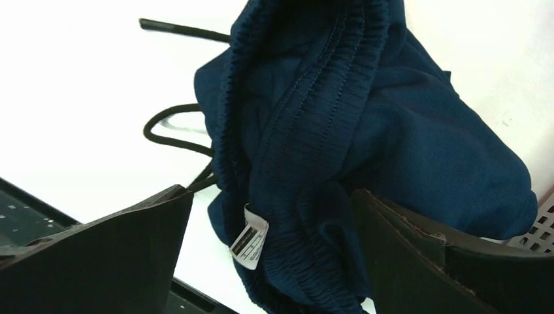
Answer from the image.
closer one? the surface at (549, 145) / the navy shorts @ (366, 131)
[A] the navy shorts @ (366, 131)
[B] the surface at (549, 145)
A
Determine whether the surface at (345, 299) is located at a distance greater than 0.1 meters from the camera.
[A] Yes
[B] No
A
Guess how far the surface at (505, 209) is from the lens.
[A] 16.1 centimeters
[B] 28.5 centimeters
A
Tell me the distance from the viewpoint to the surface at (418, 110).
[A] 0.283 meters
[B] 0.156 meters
B
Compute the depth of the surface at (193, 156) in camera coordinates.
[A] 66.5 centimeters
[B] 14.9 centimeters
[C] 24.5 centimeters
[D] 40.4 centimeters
C
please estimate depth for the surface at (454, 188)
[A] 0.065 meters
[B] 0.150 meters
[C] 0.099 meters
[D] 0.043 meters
B
